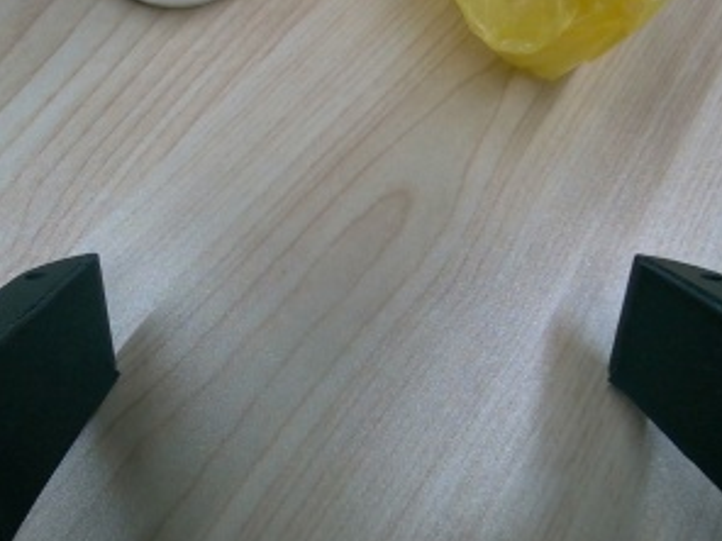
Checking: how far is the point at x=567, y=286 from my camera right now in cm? 10.7 cm
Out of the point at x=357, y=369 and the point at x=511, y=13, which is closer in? The point at x=357, y=369
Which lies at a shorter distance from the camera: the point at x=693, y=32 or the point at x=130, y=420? The point at x=130, y=420
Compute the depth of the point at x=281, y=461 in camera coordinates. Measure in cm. 8.9 cm
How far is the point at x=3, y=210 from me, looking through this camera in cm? 10.5 cm
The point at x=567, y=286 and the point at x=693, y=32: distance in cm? 8.3 cm
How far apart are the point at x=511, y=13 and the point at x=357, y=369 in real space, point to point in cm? 8.5 cm
